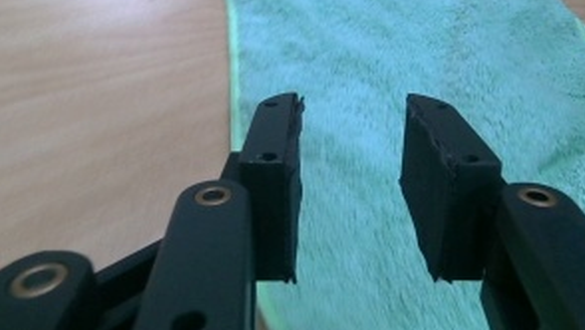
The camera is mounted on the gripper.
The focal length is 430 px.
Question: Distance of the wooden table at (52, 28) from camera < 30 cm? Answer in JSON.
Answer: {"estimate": true}

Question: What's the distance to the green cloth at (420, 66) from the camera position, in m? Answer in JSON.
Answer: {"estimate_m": 0.232}

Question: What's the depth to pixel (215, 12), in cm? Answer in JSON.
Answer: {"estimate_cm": 23.4}

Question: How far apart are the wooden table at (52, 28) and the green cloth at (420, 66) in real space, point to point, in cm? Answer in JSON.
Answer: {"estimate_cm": 18.9}

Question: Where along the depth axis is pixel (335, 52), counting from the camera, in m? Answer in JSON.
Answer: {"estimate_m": 0.230}

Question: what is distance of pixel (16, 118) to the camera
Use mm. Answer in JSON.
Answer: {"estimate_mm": 183}

